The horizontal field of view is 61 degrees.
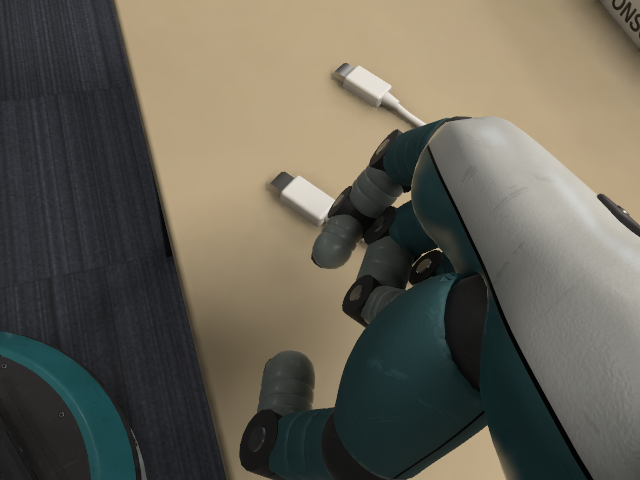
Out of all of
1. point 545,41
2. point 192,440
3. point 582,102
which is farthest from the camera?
point 192,440

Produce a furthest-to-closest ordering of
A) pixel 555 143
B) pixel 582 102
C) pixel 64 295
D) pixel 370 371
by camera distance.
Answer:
pixel 64 295 → pixel 582 102 → pixel 555 143 → pixel 370 371

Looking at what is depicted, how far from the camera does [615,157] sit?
1.221ft

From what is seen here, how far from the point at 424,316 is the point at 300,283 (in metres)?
0.19

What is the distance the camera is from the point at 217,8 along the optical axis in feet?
1.25

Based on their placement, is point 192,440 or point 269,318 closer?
point 269,318

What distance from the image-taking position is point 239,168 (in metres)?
0.32

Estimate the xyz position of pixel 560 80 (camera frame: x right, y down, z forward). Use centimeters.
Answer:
(17.8, -11.8, 40.4)

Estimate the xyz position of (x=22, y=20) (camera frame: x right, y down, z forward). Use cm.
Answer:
(-79.0, -58.3, 145.0)

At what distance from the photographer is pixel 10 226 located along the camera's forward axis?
3.780ft

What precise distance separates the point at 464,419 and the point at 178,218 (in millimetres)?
221

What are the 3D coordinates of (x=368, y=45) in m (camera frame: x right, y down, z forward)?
(0.034, -0.138, 0.387)

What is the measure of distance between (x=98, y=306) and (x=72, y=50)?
0.74 metres

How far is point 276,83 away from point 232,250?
0.13 metres

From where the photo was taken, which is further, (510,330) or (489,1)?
(489,1)

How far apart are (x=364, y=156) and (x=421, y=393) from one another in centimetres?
24.9

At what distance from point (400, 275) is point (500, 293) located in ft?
0.28

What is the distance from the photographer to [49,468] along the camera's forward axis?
723 millimetres

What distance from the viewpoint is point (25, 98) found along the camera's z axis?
52.15 inches

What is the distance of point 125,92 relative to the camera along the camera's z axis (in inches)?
54.58

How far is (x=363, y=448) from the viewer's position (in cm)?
11.4

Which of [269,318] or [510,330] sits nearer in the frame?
[510,330]

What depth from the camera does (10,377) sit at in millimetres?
770
